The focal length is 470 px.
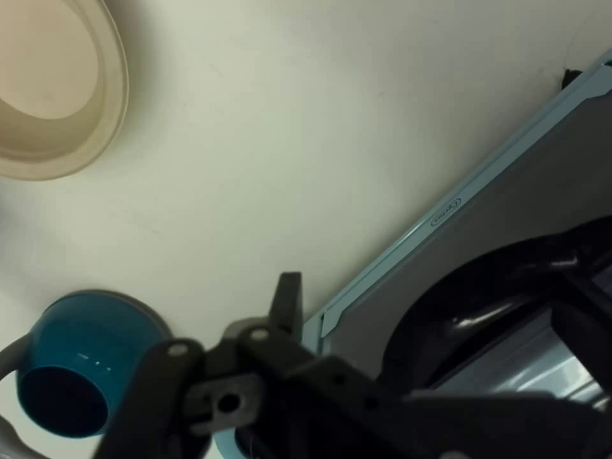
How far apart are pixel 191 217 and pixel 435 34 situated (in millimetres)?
225

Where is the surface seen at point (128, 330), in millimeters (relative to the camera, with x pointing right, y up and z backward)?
(-146, -84, -396)

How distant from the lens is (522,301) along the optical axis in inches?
6.59

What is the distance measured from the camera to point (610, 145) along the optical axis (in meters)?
0.307

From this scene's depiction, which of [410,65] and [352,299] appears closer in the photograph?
[410,65]

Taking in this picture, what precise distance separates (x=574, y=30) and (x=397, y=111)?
122 mm

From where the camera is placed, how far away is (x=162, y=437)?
8.5 centimetres

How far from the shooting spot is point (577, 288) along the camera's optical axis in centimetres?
13.9

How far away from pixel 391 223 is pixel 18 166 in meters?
0.268

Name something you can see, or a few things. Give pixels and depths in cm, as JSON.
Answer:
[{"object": "curved black handle", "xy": [478, 287], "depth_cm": 17.2}, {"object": "teal kettle", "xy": [96, 357], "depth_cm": 37.6}, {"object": "beige bowl", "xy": [32, 95], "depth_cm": 34.9}]

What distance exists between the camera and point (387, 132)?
0.334 meters

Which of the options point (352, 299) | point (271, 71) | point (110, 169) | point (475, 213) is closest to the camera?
point (475, 213)

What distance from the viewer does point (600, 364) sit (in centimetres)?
12.7

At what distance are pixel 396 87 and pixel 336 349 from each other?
0.613 ft

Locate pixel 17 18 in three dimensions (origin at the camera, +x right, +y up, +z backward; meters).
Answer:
(-0.193, 0.141, -0.326)

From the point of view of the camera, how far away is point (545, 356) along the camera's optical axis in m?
0.162

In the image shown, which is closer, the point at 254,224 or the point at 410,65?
the point at 410,65

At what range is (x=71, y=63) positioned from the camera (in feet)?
1.101
